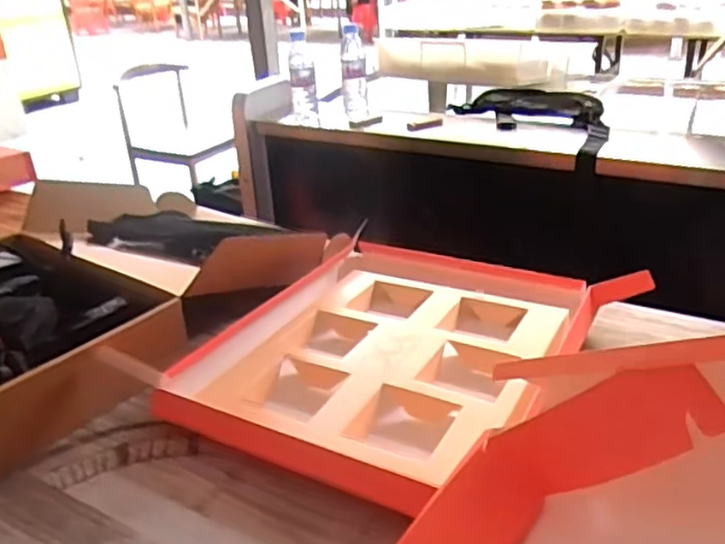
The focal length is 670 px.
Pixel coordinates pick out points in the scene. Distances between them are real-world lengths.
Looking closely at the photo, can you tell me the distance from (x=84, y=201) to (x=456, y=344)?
2.080ft

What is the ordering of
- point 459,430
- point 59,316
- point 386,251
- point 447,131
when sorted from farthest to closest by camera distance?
point 447,131, point 386,251, point 59,316, point 459,430

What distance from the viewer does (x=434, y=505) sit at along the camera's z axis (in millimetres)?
453

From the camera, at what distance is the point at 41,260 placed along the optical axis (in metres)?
0.905

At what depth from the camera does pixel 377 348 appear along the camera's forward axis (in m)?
0.739

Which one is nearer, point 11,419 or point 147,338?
point 11,419

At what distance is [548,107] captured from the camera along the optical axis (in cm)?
141.0

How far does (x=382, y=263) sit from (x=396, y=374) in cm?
33.5

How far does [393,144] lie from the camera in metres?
1.368

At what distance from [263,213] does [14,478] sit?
40.12 inches

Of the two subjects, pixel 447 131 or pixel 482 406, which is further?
pixel 447 131

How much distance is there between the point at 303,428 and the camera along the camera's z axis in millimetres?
640

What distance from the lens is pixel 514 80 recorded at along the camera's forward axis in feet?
5.160

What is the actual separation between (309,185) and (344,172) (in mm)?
174

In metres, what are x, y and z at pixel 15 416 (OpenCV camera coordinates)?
(-0.327, 0.137, 0.637)

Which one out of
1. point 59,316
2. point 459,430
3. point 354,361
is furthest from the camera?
point 59,316

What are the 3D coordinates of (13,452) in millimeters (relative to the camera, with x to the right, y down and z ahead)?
(-333, 172, 643)

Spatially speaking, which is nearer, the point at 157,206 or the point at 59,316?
the point at 59,316

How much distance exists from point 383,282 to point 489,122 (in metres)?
0.644

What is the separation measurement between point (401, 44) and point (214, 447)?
4.266ft

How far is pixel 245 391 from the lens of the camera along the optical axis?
0.703 m

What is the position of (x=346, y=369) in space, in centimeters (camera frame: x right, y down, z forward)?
(-1.7, 10.2, 70.9)

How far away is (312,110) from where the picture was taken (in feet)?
4.755
